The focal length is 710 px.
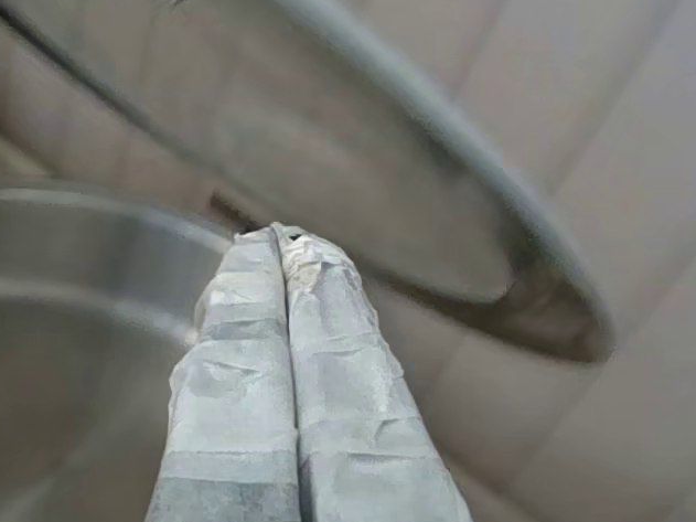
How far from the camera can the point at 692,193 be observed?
0.382 meters

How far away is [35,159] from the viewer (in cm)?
60.3

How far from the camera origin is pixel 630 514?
0.447 m

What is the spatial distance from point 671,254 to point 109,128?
1.320 ft

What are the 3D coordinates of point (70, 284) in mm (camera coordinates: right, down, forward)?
(-180, 15, 439)

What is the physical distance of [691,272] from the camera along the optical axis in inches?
15.45

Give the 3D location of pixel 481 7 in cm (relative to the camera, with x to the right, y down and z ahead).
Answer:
(6.9, -13.6, 40.1)

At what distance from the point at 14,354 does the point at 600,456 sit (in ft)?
1.165

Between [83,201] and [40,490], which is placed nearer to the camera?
[40,490]

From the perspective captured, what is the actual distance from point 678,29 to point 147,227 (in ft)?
0.991

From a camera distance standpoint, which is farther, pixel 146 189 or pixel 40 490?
pixel 146 189

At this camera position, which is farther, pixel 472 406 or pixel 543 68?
pixel 472 406

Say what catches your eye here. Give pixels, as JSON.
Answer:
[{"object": "lid", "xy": [288, 105]}]

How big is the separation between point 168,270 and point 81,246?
5.8 centimetres

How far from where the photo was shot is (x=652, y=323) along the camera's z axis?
41.0 centimetres

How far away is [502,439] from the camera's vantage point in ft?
1.557

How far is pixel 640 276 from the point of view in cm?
40.5

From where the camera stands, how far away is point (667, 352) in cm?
41.0
